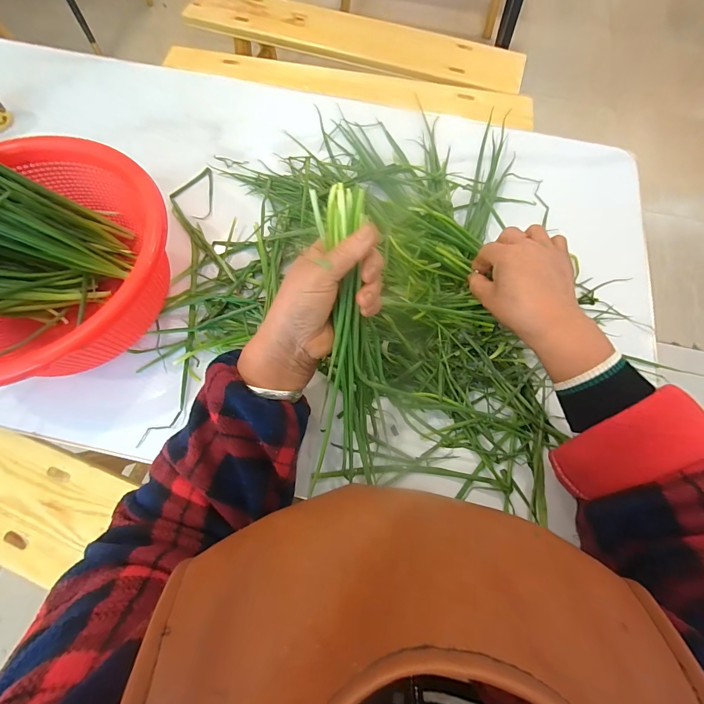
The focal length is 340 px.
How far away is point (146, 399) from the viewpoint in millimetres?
392

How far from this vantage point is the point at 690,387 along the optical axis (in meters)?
1.27

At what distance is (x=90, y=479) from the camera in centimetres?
62.6

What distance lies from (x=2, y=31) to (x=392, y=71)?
5.954 ft

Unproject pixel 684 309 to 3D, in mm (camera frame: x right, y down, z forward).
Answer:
(1299, -164, 1322)

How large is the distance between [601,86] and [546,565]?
2.49 m

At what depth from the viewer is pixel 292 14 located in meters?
1.12

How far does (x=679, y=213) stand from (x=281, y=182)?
1953 millimetres

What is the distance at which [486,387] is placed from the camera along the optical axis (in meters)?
0.40

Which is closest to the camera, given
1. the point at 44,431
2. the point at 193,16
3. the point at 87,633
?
the point at 87,633

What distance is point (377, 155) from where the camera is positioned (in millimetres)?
512

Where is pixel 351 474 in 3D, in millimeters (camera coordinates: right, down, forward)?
(0, 125, 346)

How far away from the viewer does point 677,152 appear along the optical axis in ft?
5.35

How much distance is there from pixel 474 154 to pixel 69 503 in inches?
35.92

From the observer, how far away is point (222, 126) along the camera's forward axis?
0.55m

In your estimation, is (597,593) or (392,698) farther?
(597,593)

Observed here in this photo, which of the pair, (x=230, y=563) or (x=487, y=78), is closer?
(x=230, y=563)

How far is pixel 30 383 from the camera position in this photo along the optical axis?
384mm

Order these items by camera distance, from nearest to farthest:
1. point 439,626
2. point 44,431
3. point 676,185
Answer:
point 439,626 < point 44,431 < point 676,185

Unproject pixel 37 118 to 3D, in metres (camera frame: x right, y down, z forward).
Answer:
(-0.519, -0.386, 0.560)

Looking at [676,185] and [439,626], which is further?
[676,185]

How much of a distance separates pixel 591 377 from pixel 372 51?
1.30 metres

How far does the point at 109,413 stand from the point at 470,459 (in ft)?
1.35
